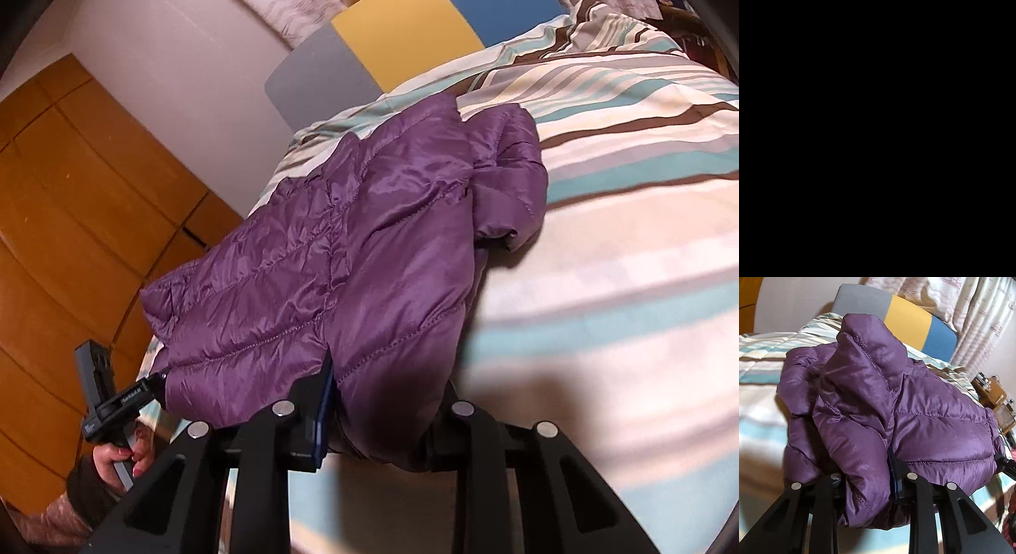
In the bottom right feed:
Say how far pixel x=963, y=410 is from pixel x=859, y=398.
(A) 12.4 cm
(B) 27.6 cm
(C) 18.5 cm
C
How much is the distance from pixel x=783, y=393 to pixel x=765, y=395?
(A) 3.5 cm
(B) 5.1 cm
B
i need the depth for pixel x=861, y=388
(A) 9.1 cm
(B) 19.3 cm
(C) 40.9 cm
(D) 86.5 cm
A
Of pixel x=825, y=438 and pixel x=783, y=393, which lies nearer to the camera?
(A) pixel x=783, y=393
(B) pixel x=825, y=438
B
Looking at this photo, what's the depth of pixel x=859, y=398?
(A) 9.5 cm
(B) 18.8 cm
(C) 4.8 cm
(D) 2.4 cm
A
Please tell me the depth of pixel x=963, y=410 as seen from the camera.
(A) 32.2 cm
(B) 19.0 cm
B
nearer the camera? pixel x=964, y=377 or pixel x=765, y=395
(A) pixel x=765, y=395
(B) pixel x=964, y=377
A
Give the 3D distance separating pixel x=825, y=438 and pixel x=964, y=377.
(A) 60.2 cm
(B) 126.6 cm
B
